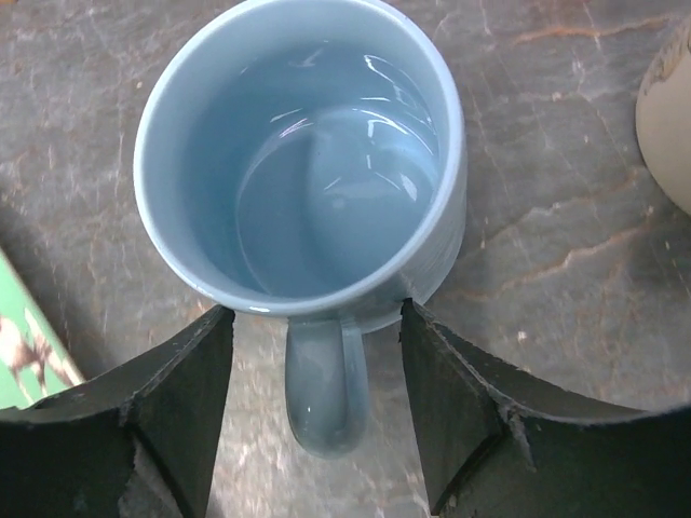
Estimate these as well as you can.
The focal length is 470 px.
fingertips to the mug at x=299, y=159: 65 millimeters.
